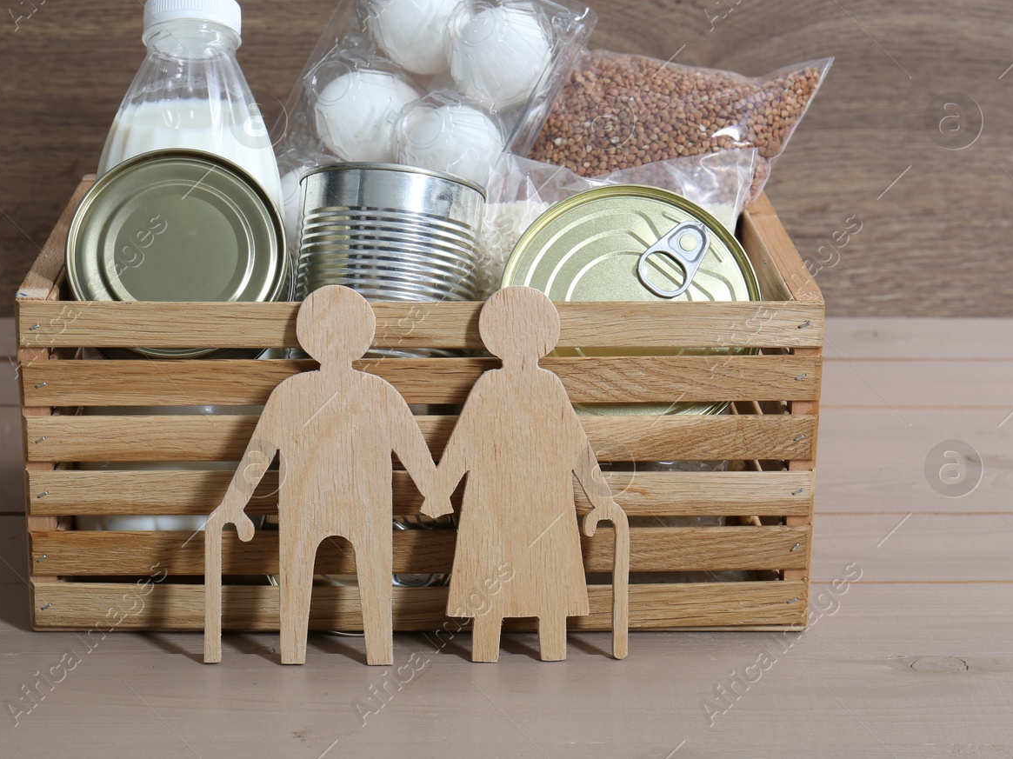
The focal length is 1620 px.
which one closer to camera, the wooden crate at <172, 438> or the plastic egg carton at <429, 67>? wooden crate
Tell me the distance between the can with pull tab at <634, 264> and the wooden figure of woman at <522, 487>. Use m. 0.105
Camera-wise, pixel <720, 323> or pixel <362, 146>, which is closer? pixel <720, 323>
Which has the larger distance to the camera, the plastic bag of buckwheat at <670, 114> or the wooden figure of woman at <522, 487>? plastic bag of buckwheat
